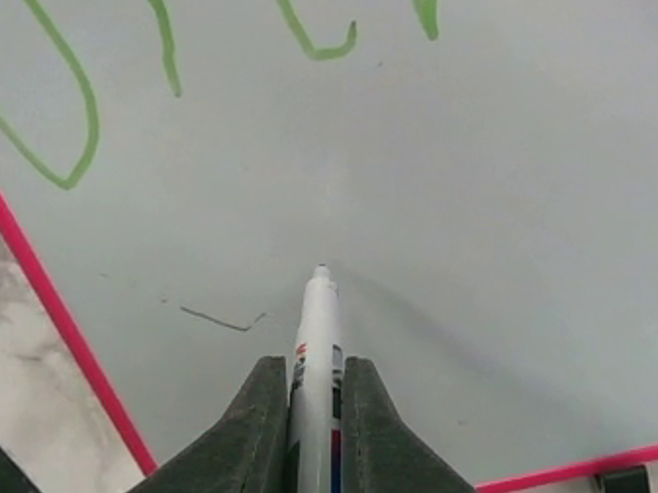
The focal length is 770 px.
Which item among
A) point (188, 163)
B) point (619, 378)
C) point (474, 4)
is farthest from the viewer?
point (619, 378)

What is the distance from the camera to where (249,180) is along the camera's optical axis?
0.20 metres

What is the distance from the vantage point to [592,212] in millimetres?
196

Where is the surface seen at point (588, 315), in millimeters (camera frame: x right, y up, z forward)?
(72, -19, 210)

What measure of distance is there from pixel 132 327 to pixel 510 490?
0.418 ft

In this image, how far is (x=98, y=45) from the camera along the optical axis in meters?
0.18

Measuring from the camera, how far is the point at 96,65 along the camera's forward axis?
0.611ft

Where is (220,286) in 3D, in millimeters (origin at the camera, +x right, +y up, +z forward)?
(-29, -11, 211)

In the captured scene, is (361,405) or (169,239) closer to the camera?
(361,405)

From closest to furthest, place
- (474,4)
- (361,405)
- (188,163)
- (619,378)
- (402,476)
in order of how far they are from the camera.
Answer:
(402,476) → (361,405) → (474,4) → (188,163) → (619,378)

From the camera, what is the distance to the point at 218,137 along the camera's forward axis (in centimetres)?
19.2

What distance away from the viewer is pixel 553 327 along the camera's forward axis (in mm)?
212

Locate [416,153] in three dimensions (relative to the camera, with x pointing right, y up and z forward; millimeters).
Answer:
(22, 23, 192)

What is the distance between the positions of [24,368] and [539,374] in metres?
0.21

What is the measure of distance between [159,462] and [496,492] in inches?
4.21

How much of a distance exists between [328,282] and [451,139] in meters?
0.05

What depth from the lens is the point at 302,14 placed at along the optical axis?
179 millimetres

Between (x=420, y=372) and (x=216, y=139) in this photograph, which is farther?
(x=420, y=372)

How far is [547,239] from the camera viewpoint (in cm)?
20.0

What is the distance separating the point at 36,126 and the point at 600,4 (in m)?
0.14

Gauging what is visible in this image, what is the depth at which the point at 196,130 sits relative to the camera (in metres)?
0.19

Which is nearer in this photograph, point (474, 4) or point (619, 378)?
point (474, 4)

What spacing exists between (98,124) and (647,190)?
13.8cm
